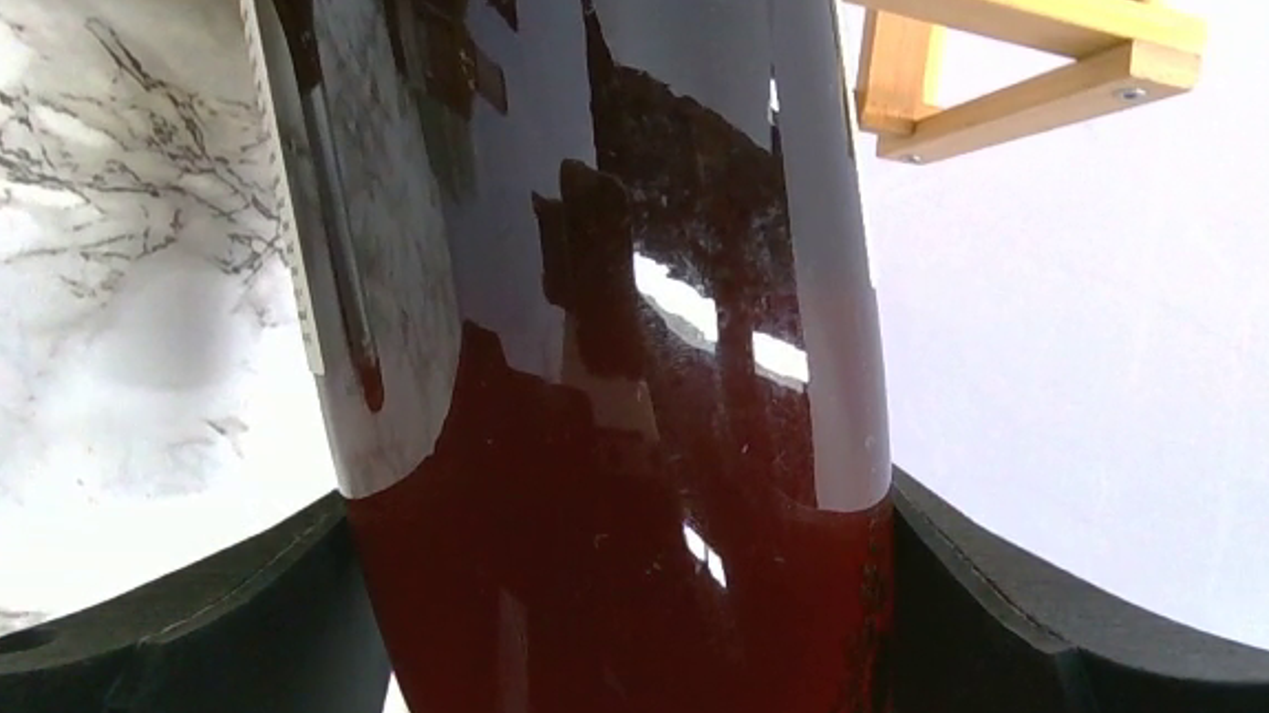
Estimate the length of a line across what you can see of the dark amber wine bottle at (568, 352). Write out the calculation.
Real size: about 6.5 cm
Opposite edges: (319, 383), (874, 315)
Apparent size = sqrt((874 - 319)^2 + (383 - 315)^2) = 559 px
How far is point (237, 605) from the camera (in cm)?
8.5
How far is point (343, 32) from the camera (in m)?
0.09
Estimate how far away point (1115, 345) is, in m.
0.41
